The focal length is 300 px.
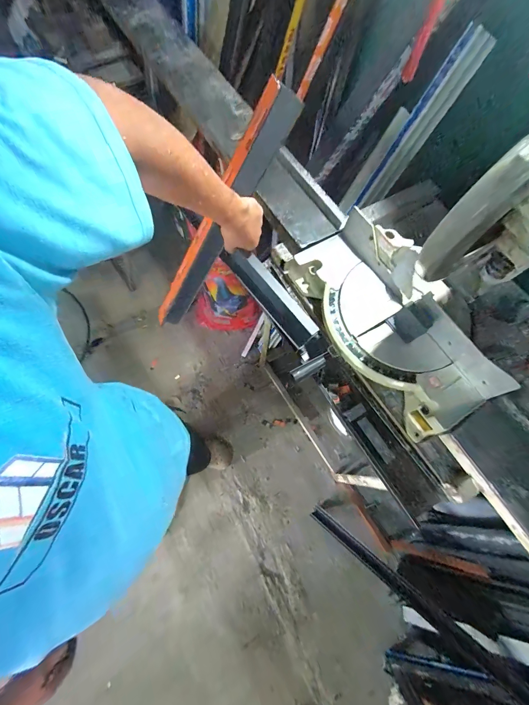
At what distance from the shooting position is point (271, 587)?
1190 mm

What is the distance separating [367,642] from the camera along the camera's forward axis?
116.3 centimetres

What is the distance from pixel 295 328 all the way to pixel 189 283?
297 millimetres

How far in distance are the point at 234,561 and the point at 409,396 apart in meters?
1.074

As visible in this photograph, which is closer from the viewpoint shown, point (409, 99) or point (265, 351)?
point (409, 99)

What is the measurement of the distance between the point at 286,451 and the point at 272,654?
75.0 cm

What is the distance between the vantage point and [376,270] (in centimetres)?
63.4

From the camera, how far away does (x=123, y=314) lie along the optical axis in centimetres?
150.7

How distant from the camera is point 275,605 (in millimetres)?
1180

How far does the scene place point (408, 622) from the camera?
1125 millimetres

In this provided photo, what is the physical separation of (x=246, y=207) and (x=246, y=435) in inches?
43.18

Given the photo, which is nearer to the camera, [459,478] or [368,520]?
[459,478]

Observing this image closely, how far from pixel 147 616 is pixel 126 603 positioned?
97 mm

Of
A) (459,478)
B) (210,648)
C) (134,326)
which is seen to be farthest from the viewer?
(134,326)

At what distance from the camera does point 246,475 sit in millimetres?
1320

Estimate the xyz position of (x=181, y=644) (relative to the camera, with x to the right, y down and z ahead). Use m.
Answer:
(-0.325, 1.138, 1.151)

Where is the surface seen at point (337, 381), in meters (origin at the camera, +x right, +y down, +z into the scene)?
(0.162, 0.065, 0.658)

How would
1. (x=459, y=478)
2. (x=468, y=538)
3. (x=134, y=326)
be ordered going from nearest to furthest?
(x=459, y=478) → (x=468, y=538) → (x=134, y=326)

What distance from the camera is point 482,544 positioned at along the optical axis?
3.330 feet

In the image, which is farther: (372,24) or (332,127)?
(332,127)

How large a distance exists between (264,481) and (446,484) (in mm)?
898

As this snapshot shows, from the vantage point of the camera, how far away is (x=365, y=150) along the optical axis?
86.5 cm

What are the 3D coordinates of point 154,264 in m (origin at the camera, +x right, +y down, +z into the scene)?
(-0.531, -0.427, 1.430)
